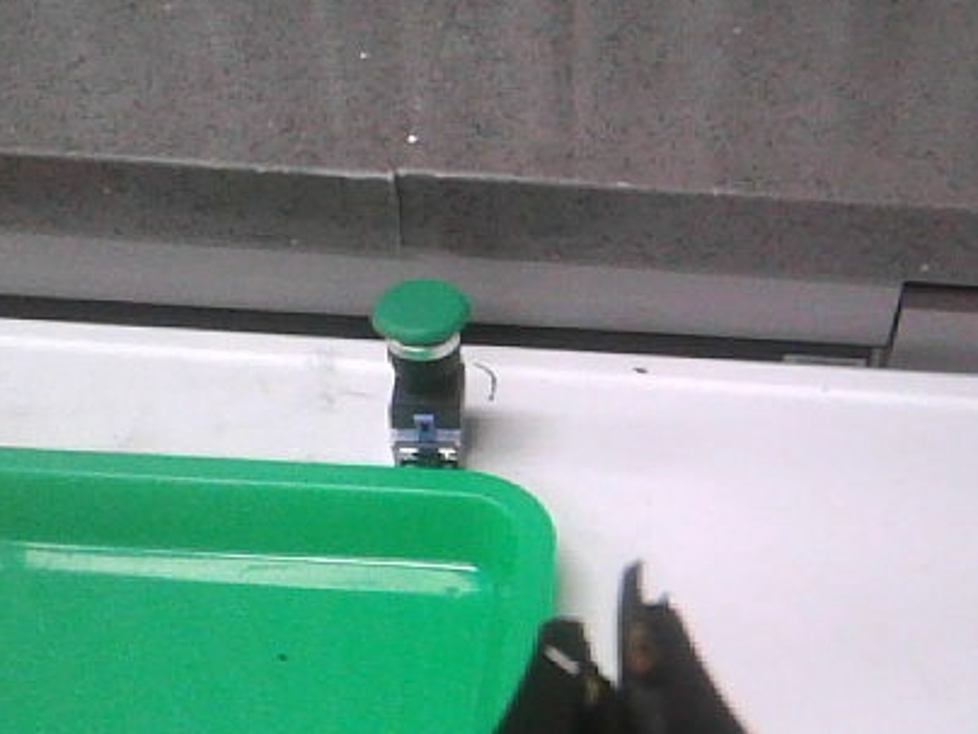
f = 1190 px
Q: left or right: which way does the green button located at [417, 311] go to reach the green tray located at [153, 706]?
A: Left.
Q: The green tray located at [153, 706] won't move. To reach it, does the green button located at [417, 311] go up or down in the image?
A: Down.
